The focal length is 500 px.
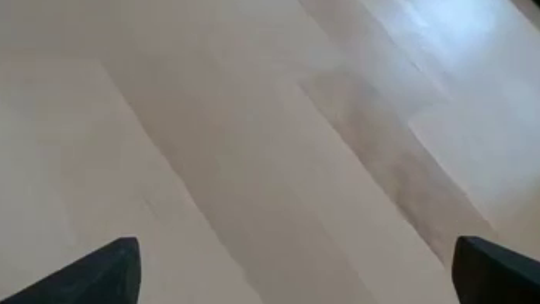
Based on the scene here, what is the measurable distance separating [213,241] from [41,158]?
0.08m

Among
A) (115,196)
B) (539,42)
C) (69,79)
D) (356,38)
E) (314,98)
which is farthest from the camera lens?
(539,42)

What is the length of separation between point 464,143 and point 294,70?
11.4cm

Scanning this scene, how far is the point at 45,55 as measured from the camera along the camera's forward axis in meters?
0.23

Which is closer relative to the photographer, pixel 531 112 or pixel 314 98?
pixel 314 98

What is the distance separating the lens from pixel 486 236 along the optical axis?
272 mm

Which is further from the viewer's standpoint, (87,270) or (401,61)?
(401,61)

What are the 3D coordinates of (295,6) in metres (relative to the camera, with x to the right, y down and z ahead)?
(0.016, -0.091, 0.324)

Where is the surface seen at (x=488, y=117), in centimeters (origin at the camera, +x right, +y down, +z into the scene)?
(14.2, -2.2, 33.3)

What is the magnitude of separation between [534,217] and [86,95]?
0.26m

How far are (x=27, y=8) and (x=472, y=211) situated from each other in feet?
0.84

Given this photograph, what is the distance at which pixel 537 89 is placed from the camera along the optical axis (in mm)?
374

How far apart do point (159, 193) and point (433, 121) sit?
17.8 centimetres

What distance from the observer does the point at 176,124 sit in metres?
0.24

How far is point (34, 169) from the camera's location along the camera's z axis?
20.1cm

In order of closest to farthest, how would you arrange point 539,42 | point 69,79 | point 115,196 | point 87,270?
point 87,270
point 115,196
point 69,79
point 539,42

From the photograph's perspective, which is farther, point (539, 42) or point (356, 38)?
point (539, 42)

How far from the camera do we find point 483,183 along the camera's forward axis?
0.965 feet

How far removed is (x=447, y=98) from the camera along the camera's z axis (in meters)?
0.33

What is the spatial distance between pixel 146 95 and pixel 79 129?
1.50 inches

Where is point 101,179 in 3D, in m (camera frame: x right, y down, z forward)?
(-0.071, 0.012, 0.210)

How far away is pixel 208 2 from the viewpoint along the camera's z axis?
0.974ft

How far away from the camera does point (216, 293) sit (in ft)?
0.66
